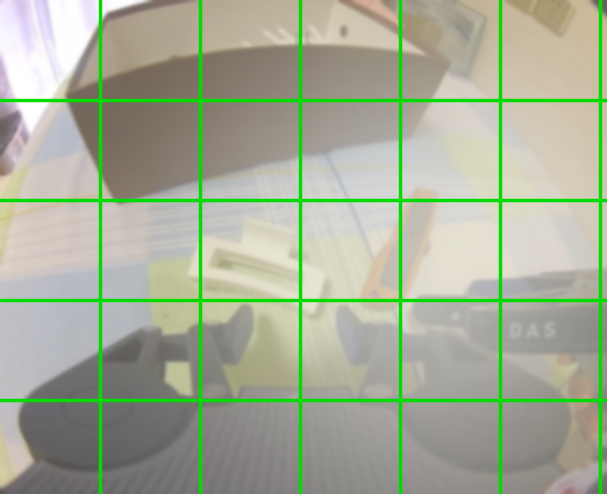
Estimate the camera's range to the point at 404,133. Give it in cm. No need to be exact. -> 30 cm.
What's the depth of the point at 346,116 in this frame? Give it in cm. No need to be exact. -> 25 cm.
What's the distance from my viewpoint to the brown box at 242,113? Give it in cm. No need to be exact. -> 20 cm.
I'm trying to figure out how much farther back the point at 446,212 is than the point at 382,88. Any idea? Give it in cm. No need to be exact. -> 4 cm.
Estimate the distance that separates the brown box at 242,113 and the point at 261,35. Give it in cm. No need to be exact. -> 26 cm.
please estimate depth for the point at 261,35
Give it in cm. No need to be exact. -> 35 cm.
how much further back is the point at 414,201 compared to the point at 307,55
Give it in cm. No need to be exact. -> 7 cm.
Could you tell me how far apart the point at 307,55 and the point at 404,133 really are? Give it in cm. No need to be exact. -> 18 cm.
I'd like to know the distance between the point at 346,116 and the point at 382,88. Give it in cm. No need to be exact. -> 5 cm.
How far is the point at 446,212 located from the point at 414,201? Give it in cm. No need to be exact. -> 5 cm.
